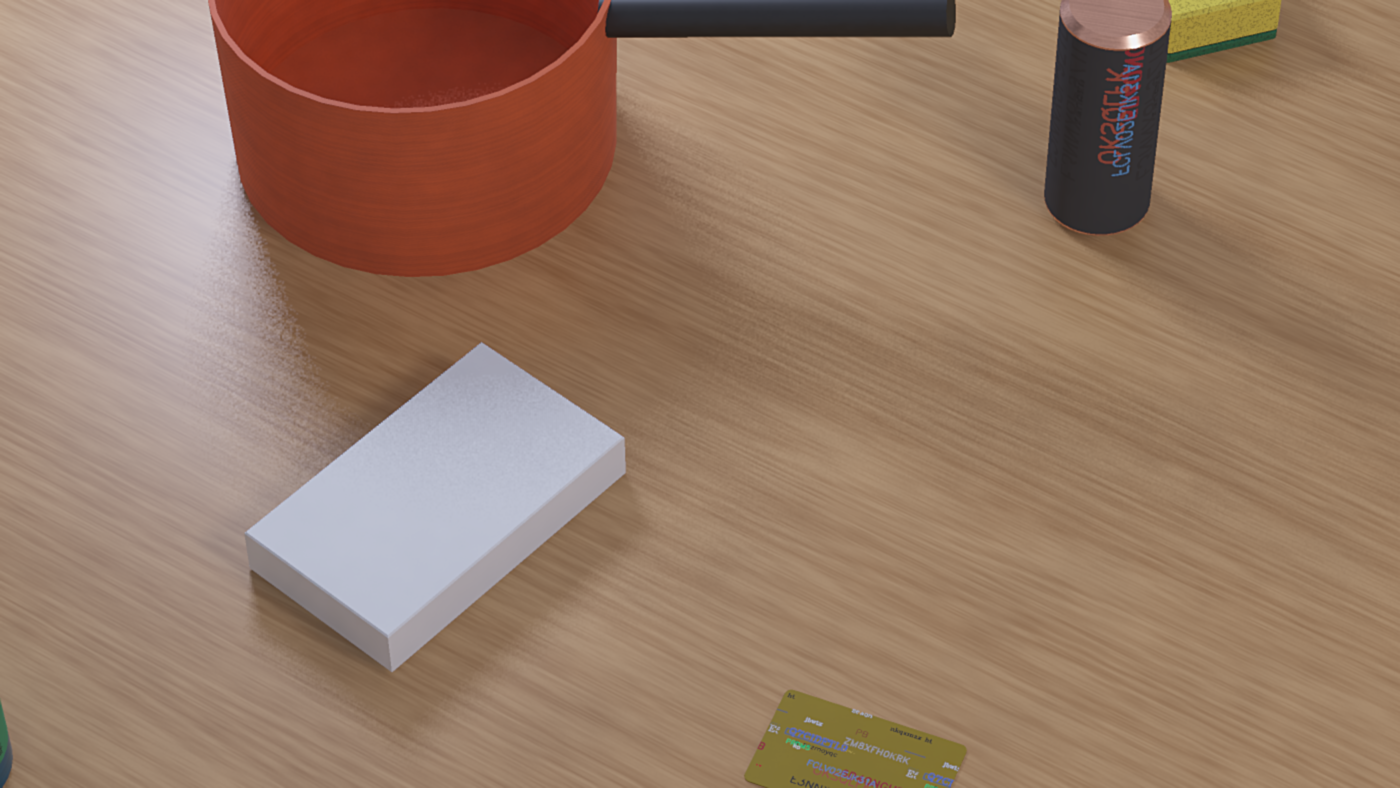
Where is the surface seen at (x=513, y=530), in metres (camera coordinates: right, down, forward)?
(-0.085, 0.062, 1.706)

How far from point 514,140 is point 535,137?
0.041 ft

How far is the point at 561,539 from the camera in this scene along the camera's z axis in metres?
1.736

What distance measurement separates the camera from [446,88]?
193.2 centimetres

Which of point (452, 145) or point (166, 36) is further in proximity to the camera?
point (166, 36)

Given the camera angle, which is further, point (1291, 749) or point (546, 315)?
point (546, 315)

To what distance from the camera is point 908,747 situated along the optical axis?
65.15 inches

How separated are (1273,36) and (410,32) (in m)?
0.450

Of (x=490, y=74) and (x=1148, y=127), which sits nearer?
(x=1148, y=127)

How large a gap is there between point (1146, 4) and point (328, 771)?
52.9 cm

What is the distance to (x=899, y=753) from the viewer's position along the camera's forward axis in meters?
1.653

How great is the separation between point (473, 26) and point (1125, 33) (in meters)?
0.375

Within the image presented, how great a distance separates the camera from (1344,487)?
5.754 feet

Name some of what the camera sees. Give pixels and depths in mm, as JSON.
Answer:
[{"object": "card", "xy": [848, 750], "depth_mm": 1654}, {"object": "can", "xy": [1106, 112], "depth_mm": 1795}]

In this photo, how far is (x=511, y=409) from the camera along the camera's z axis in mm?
1755

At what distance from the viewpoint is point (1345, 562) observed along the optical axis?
1.724 meters

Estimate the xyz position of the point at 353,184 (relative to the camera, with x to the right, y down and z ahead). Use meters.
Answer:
(-0.166, -0.101, 1.804)

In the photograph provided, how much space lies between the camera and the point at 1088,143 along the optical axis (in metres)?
1.813
